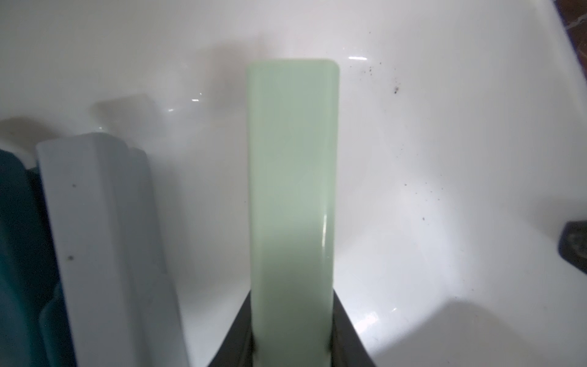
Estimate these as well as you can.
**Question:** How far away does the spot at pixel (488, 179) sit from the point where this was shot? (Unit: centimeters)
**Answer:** 13.4

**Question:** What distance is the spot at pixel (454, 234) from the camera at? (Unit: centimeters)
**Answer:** 13.4

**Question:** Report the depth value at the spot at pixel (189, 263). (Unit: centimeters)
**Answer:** 11.9

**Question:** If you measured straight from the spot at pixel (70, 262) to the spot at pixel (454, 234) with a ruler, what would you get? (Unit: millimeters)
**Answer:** 203

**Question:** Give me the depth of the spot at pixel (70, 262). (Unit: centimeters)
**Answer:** 8.5

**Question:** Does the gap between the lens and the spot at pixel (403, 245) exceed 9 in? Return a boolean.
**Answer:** False

